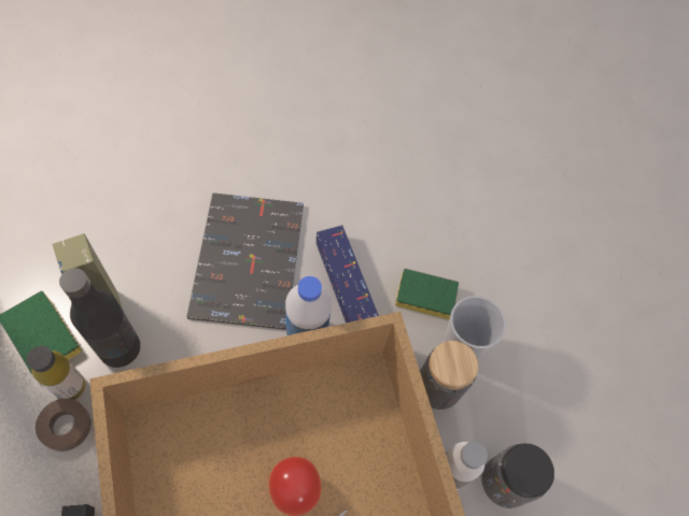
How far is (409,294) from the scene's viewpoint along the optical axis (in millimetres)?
1006

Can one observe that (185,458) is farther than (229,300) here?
No

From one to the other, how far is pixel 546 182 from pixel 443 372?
454mm

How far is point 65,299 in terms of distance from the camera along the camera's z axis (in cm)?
98.8

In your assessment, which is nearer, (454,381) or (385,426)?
(454,381)

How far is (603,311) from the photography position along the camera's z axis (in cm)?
104.3

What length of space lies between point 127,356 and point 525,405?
570 millimetres

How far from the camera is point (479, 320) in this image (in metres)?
0.97

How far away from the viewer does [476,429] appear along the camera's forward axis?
945 millimetres

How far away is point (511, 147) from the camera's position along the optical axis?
46.25 inches

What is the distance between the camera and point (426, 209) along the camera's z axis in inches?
43.49

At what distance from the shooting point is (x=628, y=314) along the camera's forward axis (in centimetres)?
104.4

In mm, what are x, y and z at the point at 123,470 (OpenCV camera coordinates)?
(-277, 266, 837)

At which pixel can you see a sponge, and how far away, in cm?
(426, 294), 100.8 cm

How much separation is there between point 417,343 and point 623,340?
1.051 ft

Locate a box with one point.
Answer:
(345,274)

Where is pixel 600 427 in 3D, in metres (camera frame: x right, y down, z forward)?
(0.367, 0.243, 0.959)

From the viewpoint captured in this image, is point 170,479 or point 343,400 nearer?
point 170,479

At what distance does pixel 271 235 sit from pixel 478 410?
0.41 meters
